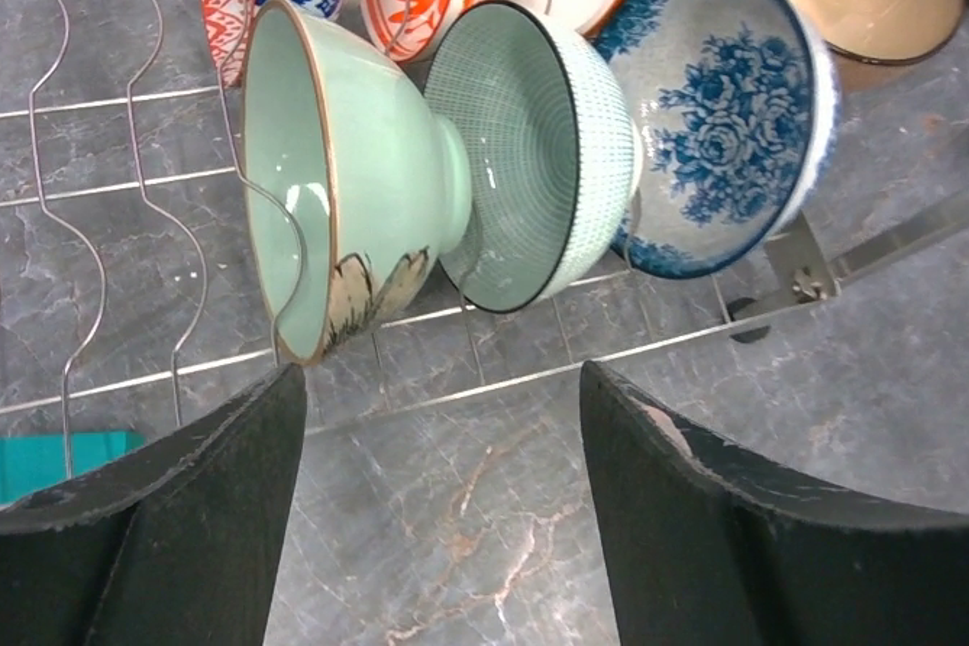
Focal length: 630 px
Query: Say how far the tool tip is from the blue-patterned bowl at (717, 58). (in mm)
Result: around 193 mm
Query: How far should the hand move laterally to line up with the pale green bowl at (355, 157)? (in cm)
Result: left by 2.2 cm
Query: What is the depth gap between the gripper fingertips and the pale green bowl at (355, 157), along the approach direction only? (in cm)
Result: around 5.5 cm
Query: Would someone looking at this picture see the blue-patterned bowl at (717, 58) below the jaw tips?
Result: no
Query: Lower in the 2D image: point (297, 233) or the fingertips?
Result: the fingertips
